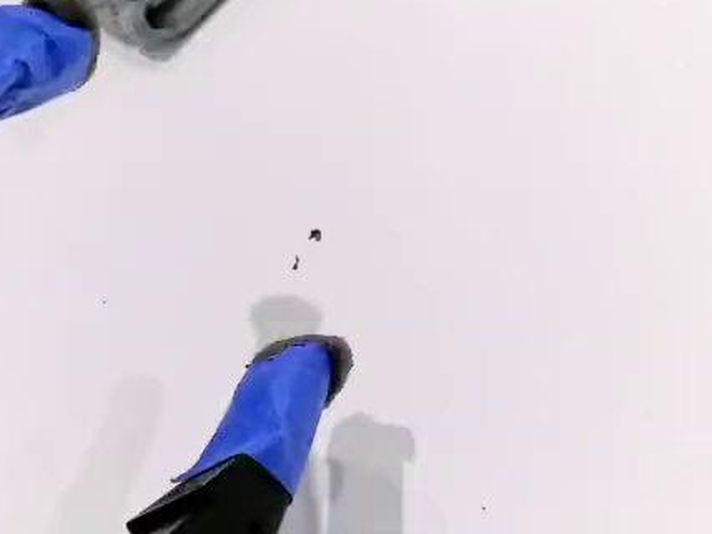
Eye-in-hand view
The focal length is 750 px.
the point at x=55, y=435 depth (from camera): 20.0 centimetres
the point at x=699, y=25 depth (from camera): 15.0 centimetres
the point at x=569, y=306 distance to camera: 14.5 centimetres
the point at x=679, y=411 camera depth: 13.1 centimetres
